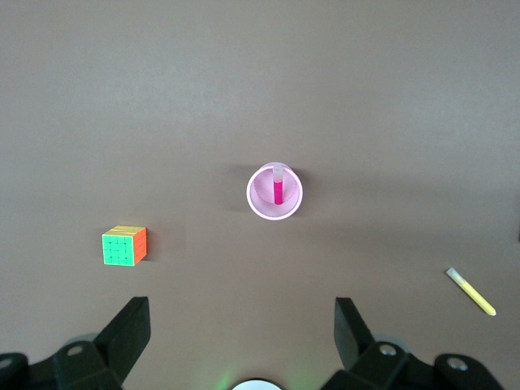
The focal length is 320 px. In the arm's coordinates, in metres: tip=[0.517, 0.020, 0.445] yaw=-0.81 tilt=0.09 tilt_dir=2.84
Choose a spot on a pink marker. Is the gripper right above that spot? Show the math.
Pink marker: at (277, 170)
Going straight down, the gripper lands at: (275, 201)
Offset right in the image ≈ 0.008 m
Offset up in the image ≈ 0.062 m
Image right, in the arm's axes = (cos(yaw), sin(yaw)) = (cos(-0.81), sin(-0.81)) = (0.689, -0.724)
Image up, in the arm's axes = (-sin(yaw), cos(yaw)) = (0.724, 0.689)
Move = offset right * image right + offset up * image up = 0.008 * (0.689, -0.724) + 0.062 * (0.724, 0.689) = (0.050, 0.037) m
Target = tip + move = (0.517, 0.020) + (0.050, 0.037) = (0.567, 0.057) m
Distance to move = sqrt(0.050^2 + 0.037^2) = 0.062 m
Lined up (within 0.02 m)? 0.062 >= 0.02, so no
